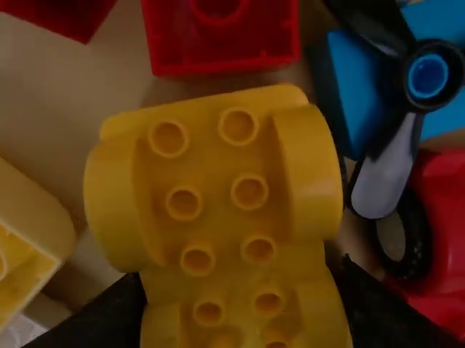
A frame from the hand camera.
sideways alignment to the paler yellow block near <25, 239> = left 57 mm
up/down move to align with the paler yellow block near <25, 239> (tool frame) = up 25 mm
